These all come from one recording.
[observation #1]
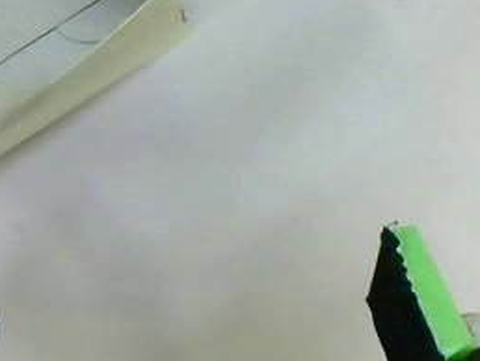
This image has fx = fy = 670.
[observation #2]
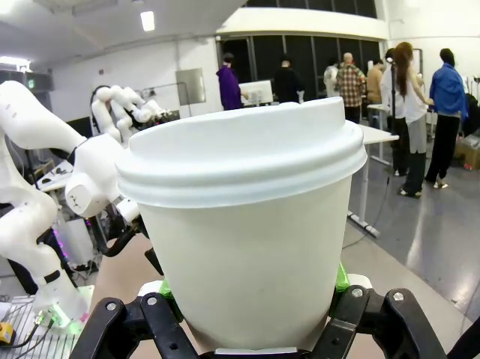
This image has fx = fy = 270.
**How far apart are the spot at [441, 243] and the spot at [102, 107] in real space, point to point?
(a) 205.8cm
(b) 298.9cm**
b

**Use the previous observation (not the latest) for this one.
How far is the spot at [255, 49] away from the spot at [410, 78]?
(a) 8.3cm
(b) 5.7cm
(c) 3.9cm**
b

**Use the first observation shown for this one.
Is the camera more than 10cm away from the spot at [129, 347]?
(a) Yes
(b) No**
a

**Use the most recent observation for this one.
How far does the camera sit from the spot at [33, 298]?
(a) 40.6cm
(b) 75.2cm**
b

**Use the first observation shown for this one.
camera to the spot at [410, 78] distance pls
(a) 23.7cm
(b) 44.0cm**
a

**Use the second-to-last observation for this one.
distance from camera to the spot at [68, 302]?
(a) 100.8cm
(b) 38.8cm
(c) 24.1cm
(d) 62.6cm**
c

